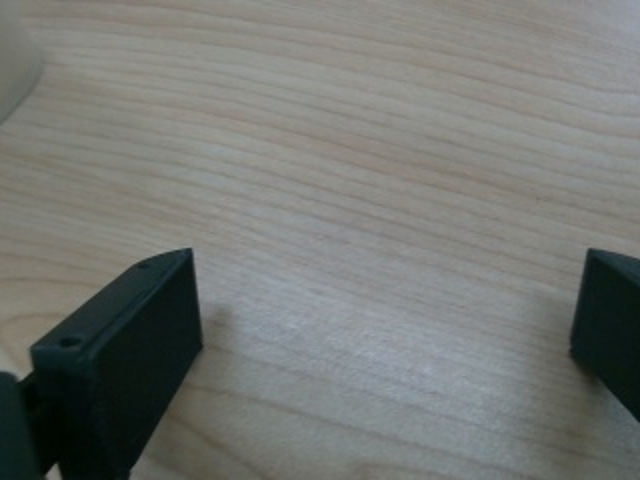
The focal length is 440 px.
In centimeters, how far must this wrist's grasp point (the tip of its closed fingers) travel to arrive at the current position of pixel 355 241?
1.0

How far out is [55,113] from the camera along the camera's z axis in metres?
0.138

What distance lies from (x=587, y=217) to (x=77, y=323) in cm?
11.7

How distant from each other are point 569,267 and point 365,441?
65 mm

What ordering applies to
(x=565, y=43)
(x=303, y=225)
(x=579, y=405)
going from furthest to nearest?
(x=565, y=43) > (x=303, y=225) > (x=579, y=405)

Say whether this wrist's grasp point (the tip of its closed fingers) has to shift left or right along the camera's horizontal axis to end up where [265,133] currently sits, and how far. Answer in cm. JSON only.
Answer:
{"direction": "left", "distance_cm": 3.3}

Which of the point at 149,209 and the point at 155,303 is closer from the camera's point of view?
the point at 155,303

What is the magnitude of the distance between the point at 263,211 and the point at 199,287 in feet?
0.085

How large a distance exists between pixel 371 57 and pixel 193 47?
6.1 centimetres

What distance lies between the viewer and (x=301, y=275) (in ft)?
0.357

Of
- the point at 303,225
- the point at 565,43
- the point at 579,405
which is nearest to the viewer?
the point at 579,405

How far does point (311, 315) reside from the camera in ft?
0.340

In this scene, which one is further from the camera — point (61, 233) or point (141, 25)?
point (141, 25)

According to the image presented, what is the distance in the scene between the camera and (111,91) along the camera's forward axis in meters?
0.142

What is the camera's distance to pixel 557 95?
132 mm

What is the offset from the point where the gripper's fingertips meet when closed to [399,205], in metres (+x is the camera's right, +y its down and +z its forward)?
(0.005, -0.016, 0.004)

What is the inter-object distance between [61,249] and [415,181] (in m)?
0.095

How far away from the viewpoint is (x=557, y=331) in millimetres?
97

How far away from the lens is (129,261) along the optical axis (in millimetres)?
113

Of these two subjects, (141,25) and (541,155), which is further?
(141,25)

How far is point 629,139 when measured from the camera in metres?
0.123

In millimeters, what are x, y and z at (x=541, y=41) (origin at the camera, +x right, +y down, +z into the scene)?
(76, -69, 144)

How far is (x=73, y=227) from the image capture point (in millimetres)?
119

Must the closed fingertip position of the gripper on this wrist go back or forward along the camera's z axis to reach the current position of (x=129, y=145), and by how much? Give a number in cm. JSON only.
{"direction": "forward", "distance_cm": 2.0}

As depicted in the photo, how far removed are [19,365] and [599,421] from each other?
0.128 metres

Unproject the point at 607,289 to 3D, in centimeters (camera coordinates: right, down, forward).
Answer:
(5.1, 0.9, 7.3)

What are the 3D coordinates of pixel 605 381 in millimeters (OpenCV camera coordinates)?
(52, 25, 75)
